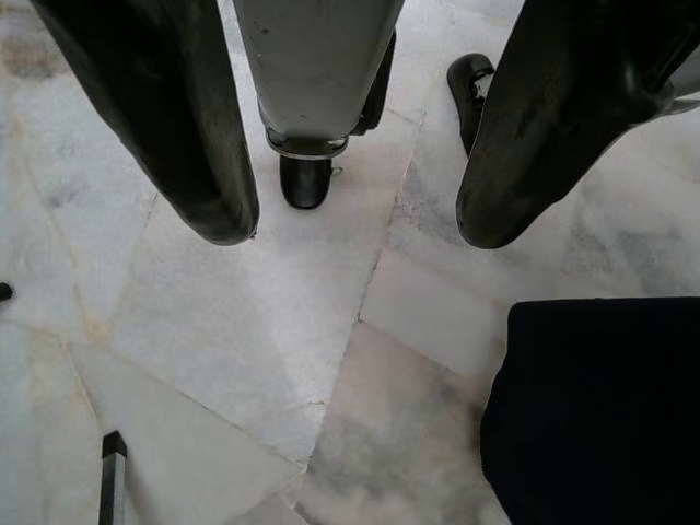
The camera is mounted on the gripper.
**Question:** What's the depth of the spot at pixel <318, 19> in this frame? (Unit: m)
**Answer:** 0.133

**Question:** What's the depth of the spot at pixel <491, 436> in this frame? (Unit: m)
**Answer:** 0.569

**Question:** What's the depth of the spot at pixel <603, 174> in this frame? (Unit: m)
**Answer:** 0.632

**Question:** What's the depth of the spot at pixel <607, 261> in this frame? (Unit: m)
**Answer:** 0.632

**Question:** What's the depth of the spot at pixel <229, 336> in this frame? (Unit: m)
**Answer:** 0.596

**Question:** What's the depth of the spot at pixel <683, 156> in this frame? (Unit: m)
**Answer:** 0.646

